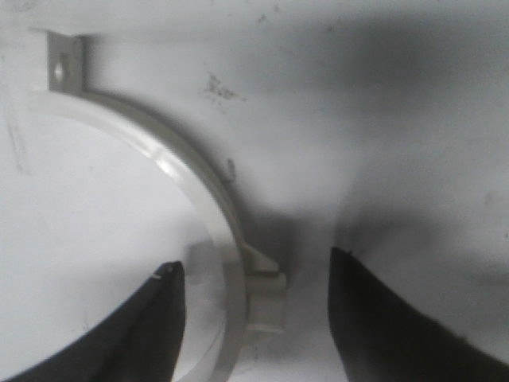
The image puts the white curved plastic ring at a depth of 123 millimetres.
